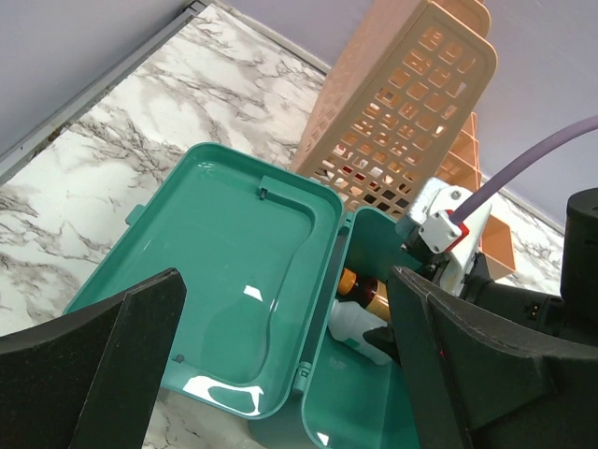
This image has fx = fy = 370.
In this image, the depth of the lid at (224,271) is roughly 29.7 cm.
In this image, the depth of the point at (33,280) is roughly 30.9 cm.
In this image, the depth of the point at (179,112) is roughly 47.0 cm.
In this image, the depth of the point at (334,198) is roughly 34.7 cm.
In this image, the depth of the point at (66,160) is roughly 37.2 cm.
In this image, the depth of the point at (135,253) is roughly 28.5 cm.
